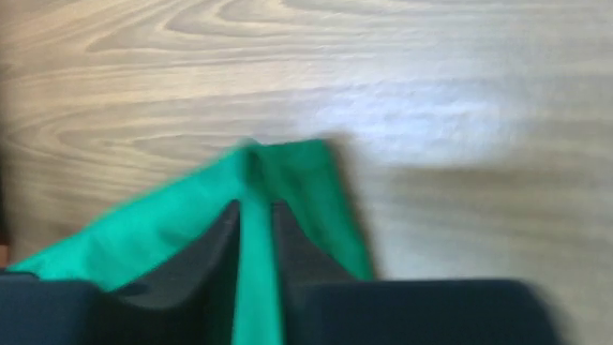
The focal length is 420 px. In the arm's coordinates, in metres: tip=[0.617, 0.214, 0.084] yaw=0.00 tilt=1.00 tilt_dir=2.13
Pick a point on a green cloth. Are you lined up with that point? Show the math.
Green cloth: pixel (118, 248)
Where the gripper would land if it went straight down: (338, 187)
Offset right in the image: about -0.140 m
Offset up in the image: about -0.047 m
Image right, in the arm's axes = (cos(yaw), sin(yaw)) = (cos(0.00), sin(0.00)) = (1.000, 0.000)
Image up, in the arm's axes = (-sin(yaw), cos(yaw)) = (0.000, 1.000)
Move = offset right * image right + offset up * image up = -0.140 * (1.000, 0.000) + (-0.047) * (0.000, 1.000) = (-0.140, -0.047) m
Goal = tip + move = (0.617, 0.214) + (-0.140, -0.047) = (0.477, 0.167) m
Length of the move = sqrt((-0.140)^2 + (-0.047)^2) = 0.148 m
Lined up (within 0.02 m)? 0.148 >= 0.02, so no
